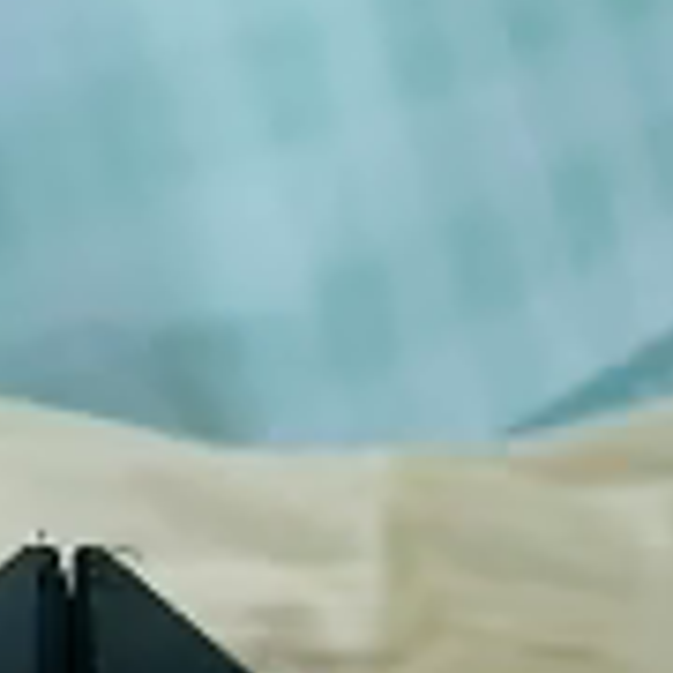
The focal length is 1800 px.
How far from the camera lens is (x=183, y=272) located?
1.706 feet

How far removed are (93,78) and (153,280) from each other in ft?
0.195

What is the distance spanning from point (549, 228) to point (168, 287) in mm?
199

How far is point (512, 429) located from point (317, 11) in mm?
160

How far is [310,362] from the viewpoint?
557 millimetres

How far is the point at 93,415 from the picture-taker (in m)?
0.486

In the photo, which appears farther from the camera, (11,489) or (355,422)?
(355,422)

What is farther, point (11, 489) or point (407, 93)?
point (407, 93)

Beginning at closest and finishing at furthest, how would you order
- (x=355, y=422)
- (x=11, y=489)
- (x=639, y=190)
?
1. (x=11, y=489)
2. (x=355, y=422)
3. (x=639, y=190)

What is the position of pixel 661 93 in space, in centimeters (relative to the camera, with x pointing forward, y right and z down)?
(74.1, 12.8, -9.7)

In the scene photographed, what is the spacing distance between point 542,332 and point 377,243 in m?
0.096

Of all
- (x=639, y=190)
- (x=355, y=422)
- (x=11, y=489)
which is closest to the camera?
(x=11, y=489)

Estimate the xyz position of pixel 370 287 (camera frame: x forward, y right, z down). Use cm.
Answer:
(58.5, 1.1, -1.6)

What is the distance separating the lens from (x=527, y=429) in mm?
637

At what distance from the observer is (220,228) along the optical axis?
21.04 inches

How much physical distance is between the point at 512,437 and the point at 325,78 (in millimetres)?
141

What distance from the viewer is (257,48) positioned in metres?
0.554

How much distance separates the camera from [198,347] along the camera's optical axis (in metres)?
0.521

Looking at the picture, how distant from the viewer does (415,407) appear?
23.40 inches

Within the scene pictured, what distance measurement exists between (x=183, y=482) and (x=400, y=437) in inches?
4.34

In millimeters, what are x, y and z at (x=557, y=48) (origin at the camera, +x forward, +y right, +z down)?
(686, 81, -107)

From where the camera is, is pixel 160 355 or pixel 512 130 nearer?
pixel 160 355

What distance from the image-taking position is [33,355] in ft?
1.552
